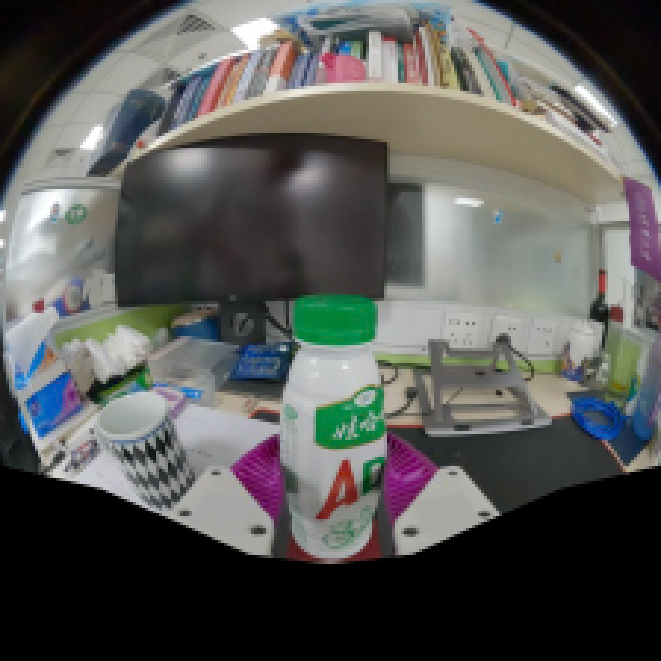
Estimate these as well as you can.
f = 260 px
[request] Give me the depth of the cup at column 140, row 435. Give it in inches. Reply in plain English.
[reply] From the viewpoint of this photo, the cup at column 140, row 435 is 5.5 inches away.
[request] Give me the depth of the dark screen at column 252, row 222. Give it in inches. Reply in plain English.
[reply] From the viewpoint of this photo, the dark screen at column 252, row 222 is 16.3 inches away.
[request] Give me the depth of the desk at column 503, row 467. Give it in inches. Reply in plain English.
[reply] From the viewpoint of this photo, the desk at column 503, row 467 is 9.0 inches away.
[request] Give me the depth of point column 305, row 264. Give it in inches. Reply in plain English.
[reply] From the viewpoint of this photo, point column 305, row 264 is 17.8 inches away.
[request] Give me the depth of point column 417, row 140. Give it in inches. Reply in plain English.
[reply] From the viewpoint of this photo, point column 417, row 140 is 14.6 inches away.
[request] Give me the depth of point column 219, row 364. Give it in inches. Reply in plain English.
[reply] From the viewpoint of this photo, point column 219, row 364 is 16.2 inches away.
